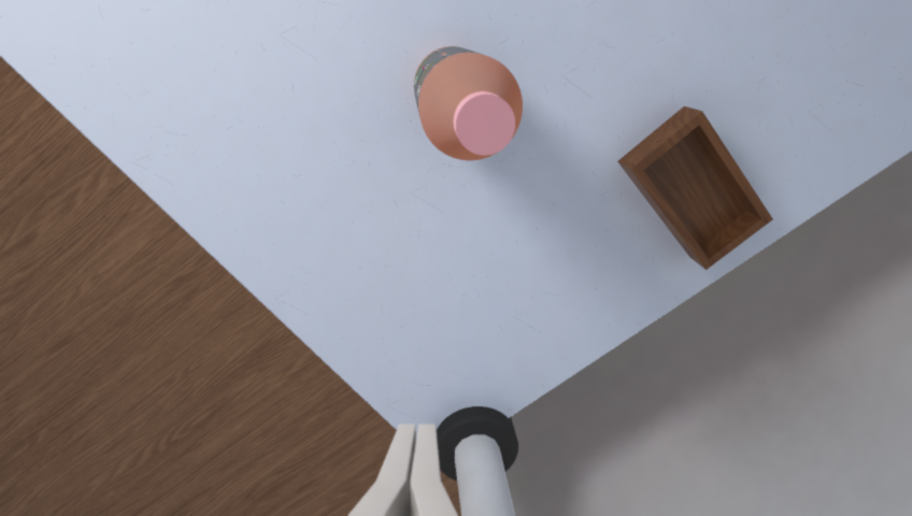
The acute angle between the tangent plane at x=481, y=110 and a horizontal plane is 0°.
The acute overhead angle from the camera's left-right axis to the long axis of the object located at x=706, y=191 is 49°.
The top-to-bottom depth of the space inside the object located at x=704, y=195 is 2.4 centimetres.
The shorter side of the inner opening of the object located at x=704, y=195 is 5.7 centimetres.
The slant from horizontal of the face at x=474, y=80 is 65°.
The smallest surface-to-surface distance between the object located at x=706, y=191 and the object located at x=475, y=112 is 13.1 centimetres.
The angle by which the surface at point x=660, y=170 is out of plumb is 90°.
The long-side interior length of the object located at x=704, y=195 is 11.2 centimetres.
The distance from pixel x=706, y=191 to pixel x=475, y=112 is 32.0 centimetres.
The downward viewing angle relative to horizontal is 67°.
